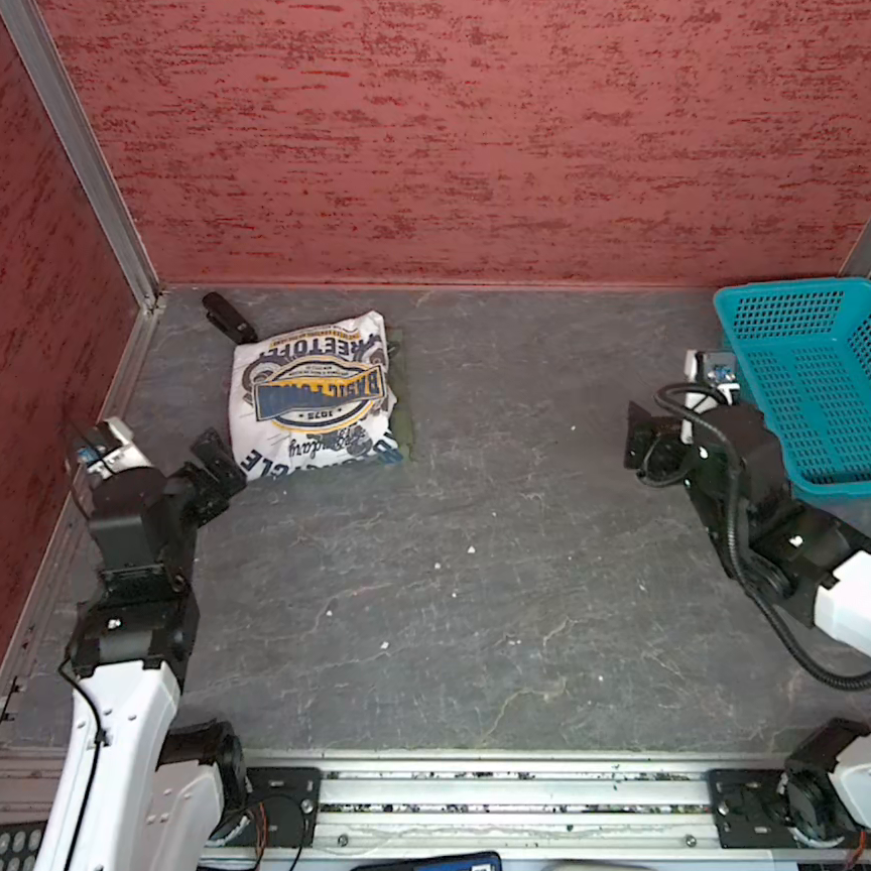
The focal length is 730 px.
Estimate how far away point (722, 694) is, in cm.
83.6
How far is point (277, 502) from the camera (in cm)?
98.4
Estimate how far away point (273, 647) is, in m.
0.861
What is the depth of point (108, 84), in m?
0.986
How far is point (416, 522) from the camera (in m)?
0.966
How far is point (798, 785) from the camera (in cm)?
66.5
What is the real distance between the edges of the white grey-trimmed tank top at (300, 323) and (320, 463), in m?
0.223
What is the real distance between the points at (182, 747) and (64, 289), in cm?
65.5
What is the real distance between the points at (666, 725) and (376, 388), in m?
0.541
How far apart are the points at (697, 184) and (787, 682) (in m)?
0.695
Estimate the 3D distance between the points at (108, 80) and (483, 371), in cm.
66.2
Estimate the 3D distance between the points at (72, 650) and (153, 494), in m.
0.130
